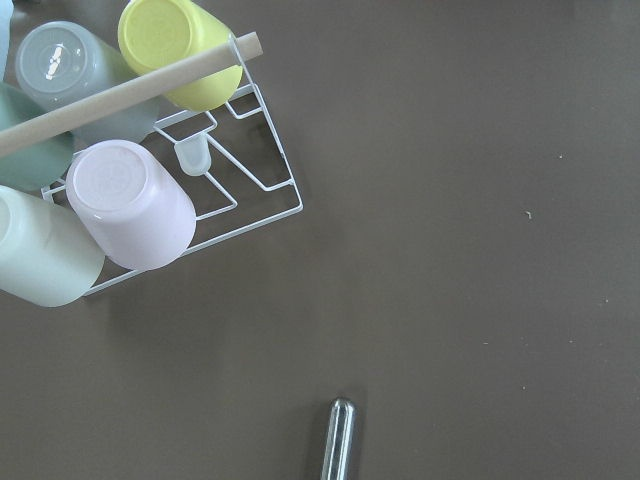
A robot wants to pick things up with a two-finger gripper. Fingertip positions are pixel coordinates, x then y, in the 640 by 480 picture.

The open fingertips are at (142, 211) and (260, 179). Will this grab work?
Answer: No

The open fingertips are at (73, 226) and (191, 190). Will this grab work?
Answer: Yes

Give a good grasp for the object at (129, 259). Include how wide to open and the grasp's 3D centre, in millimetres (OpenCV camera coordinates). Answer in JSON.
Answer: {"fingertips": [[93, 250], [169, 154]], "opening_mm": 80, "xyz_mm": [-125, -27, 309]}

